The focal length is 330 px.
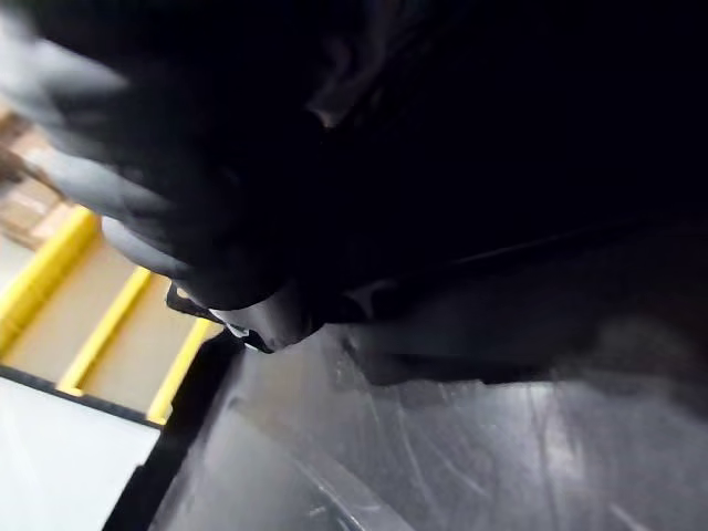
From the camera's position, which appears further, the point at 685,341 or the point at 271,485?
the point at 271,485

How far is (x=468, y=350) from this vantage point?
0.068m

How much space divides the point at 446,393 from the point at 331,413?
1.30 inches

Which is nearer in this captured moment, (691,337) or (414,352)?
(691,337)

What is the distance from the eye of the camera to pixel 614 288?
56mm

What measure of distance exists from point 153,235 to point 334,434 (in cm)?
6.5

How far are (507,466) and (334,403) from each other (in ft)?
0.144

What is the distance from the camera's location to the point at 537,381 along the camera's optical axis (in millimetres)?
58

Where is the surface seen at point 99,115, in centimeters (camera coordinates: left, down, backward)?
(2.6, -1.7, -3.5)

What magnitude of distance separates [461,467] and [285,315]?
4.5cm

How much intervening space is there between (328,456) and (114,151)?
79 mm

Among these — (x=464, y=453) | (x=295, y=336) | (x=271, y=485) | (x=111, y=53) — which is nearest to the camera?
(x=111, y=53)

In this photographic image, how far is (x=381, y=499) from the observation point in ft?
0.233

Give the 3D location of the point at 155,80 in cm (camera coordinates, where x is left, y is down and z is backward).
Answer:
(1.9, -2.0, -3.4)

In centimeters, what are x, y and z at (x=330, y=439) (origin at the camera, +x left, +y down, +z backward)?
(0.4, 4.2, -8.6)

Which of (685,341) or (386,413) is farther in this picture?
(386,413)

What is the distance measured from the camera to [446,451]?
2.52 inches

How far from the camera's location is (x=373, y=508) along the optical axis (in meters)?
0.071

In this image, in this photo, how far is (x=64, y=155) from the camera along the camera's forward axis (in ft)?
0.132

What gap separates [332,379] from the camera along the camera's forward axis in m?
0.088

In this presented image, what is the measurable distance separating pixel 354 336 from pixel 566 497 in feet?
0.170

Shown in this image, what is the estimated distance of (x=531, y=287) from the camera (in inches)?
2.50

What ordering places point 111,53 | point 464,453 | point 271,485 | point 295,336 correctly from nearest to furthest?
point 111,53, point 464,453, point 295,336, point 271,485
